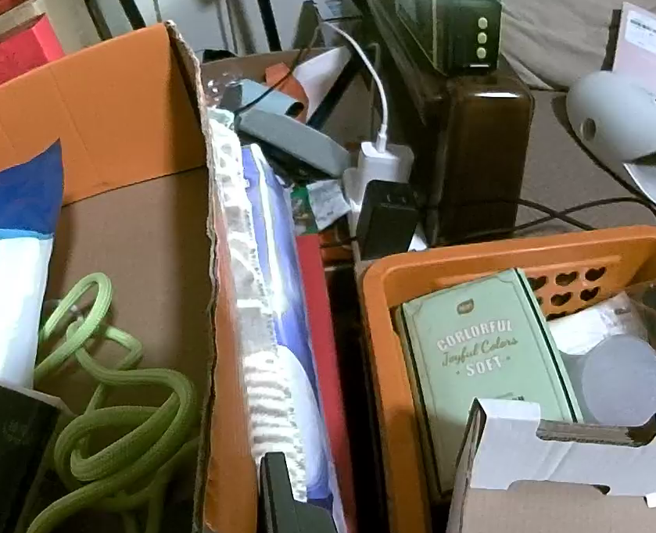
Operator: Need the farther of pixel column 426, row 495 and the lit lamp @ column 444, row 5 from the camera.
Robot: the lit lamp @ column 444, row 5
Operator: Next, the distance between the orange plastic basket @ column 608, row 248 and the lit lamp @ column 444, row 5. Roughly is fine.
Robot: 22 cm
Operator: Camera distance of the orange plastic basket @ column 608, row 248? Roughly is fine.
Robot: 30 cm
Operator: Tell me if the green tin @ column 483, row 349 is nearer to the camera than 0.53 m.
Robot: yes
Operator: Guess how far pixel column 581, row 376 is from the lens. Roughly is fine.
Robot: 23 cm
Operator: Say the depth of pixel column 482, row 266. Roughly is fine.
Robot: 30 cm
